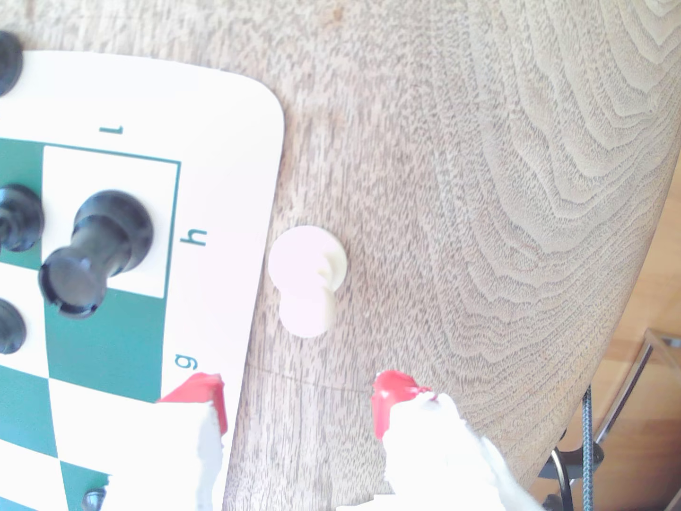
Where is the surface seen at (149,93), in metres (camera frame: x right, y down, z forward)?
(-0.043, -0.037, 0.123)

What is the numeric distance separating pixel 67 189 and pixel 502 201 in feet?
0.355

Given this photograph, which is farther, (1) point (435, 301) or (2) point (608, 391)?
(2) point (608, 391)

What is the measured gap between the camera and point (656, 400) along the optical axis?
1.154 meters

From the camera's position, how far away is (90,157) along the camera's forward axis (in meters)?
0.128

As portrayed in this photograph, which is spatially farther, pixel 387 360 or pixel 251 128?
pixel 387 360

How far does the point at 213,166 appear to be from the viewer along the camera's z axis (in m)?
0.131

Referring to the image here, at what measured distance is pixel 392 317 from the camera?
151 mm

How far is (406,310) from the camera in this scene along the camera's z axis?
15.0 cm

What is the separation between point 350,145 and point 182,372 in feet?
0.250

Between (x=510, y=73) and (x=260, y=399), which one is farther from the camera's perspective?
(x=260, y=399)

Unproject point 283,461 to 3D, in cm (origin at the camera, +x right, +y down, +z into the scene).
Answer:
(-1.7, 6.4, 17.1)

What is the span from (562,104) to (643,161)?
31mm

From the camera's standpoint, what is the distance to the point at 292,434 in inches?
6.53

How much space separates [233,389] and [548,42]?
0.123 metres

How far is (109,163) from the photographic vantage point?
0.129 metres

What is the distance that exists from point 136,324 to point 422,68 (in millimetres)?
97

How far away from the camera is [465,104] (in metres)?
0.129

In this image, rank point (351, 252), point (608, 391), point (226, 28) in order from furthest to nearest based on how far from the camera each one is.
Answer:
point (608, 391) > point (351, 252) > point (226, 28)

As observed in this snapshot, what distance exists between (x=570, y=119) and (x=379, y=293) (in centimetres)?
6.6

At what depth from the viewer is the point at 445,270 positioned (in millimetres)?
146

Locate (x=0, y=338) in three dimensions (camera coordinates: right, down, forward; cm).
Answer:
(-9.5, 2.3, 13.7)

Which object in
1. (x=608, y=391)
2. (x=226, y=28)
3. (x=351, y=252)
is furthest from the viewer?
(x=608, y=391)
